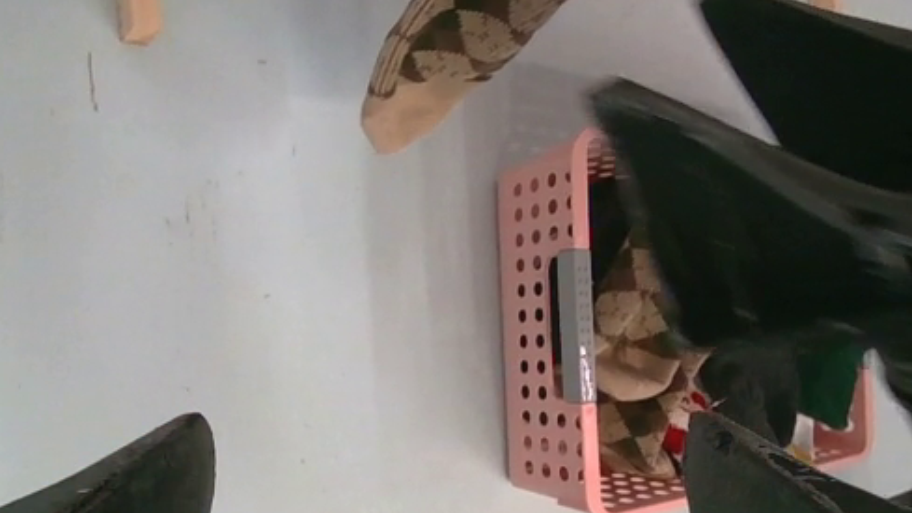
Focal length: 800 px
**Question:** How far off is the pink basket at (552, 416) from whoever took this picture (mm)?
**Answer:** 434

**Question:** Does reaching the pink basket mean moving the hand left or right?
**Answer:** right

